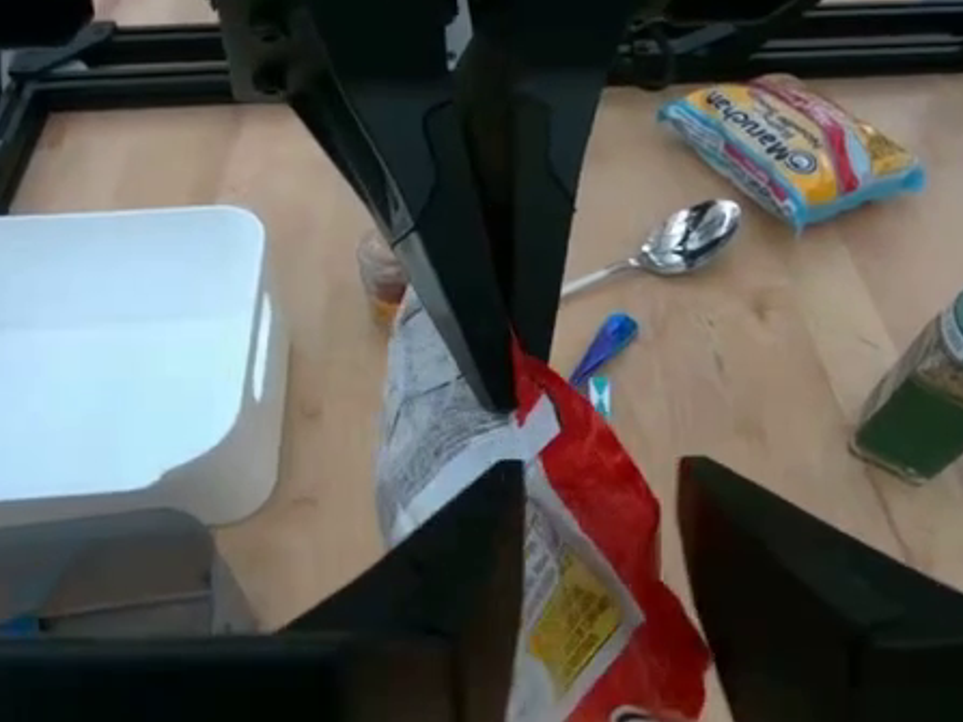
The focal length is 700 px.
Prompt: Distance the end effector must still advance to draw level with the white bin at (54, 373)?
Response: 24.8 centimeters

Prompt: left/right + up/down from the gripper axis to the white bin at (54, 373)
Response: 26.6 centimeters left, 7.9 centimeters down

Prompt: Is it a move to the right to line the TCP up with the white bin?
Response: No

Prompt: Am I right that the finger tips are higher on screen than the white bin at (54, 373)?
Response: No

